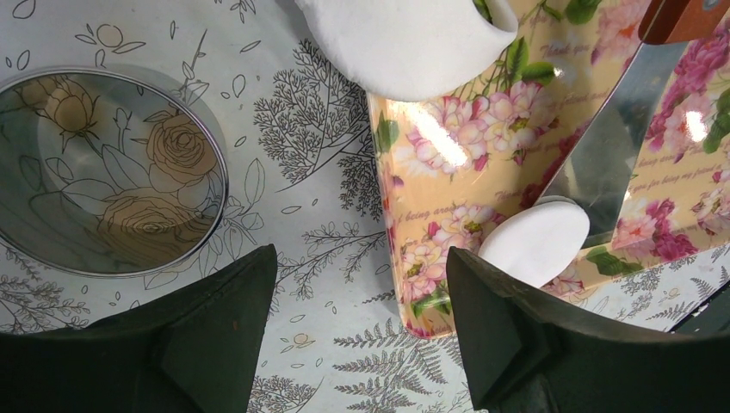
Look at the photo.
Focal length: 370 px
Q1. In which lateral direction, left or right, does the floral board @ (475, 145) sit relative to the gripper? Reply in plain English.
A1. right

Q2. Please estimate how far the floral board @ (475, 145) lies ahead of the gripper tips along its pointing axis. A rough figure will do. Reply in plain English.
A2. Close to 6cm.

